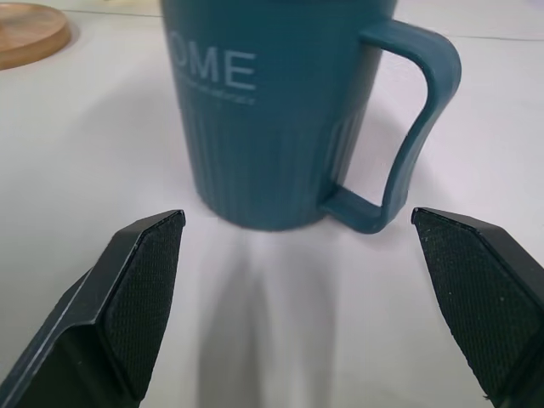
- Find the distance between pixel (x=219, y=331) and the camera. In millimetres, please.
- 117 millimetres
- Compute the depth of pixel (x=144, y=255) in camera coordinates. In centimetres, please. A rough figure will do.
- 7 centimetres
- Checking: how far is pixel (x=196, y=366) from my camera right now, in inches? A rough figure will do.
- 4 inches
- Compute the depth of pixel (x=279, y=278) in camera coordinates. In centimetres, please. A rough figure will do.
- 13 centimetres
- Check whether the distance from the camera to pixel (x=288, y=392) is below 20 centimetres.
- yes
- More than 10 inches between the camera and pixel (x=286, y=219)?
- no
